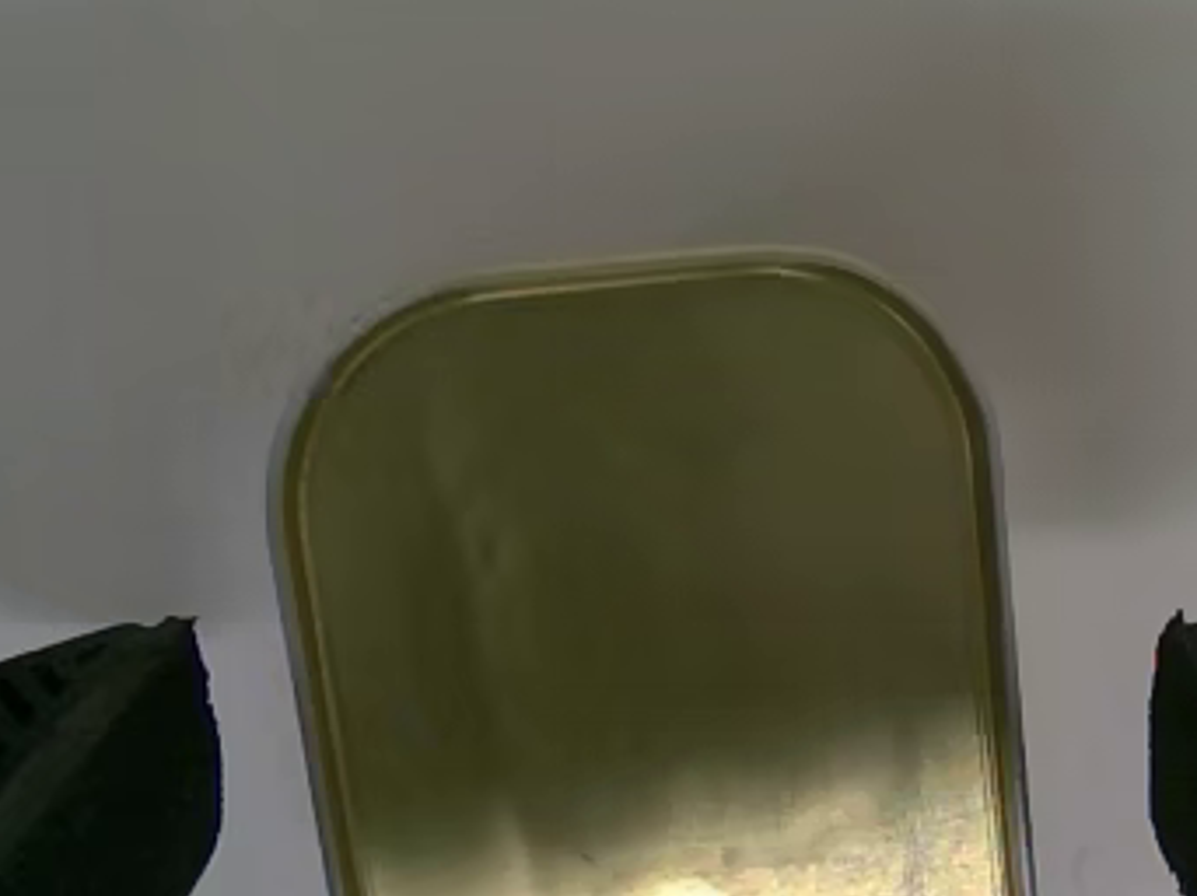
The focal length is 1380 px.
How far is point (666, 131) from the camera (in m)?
0.149
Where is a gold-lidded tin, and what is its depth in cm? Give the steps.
Pixel: (635, 533)
Edges: (333, 869), (1020, 811)
Size in the image = √((1020 - 333)² + (869 - 811)²) = 689 px
True size ≈ 5.6 cm
Depth = focal length × true size / size in the image = 1380 × 5.6 / 689 = 11.2 cm
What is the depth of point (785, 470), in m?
0.107
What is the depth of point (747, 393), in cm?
10.6
